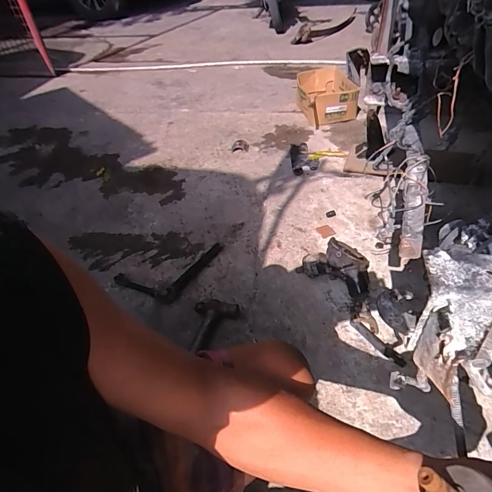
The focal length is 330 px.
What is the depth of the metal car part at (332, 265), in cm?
87.4
